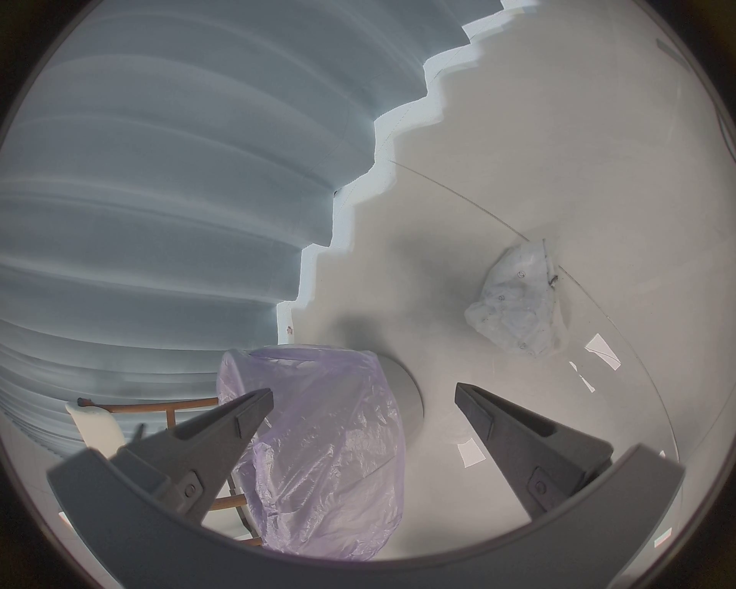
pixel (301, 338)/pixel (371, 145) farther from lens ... pixel (301, 338)
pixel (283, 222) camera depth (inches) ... 14
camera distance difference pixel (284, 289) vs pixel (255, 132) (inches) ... 9
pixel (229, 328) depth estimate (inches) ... 20
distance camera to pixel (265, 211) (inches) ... 13
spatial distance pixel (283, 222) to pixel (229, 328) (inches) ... 14
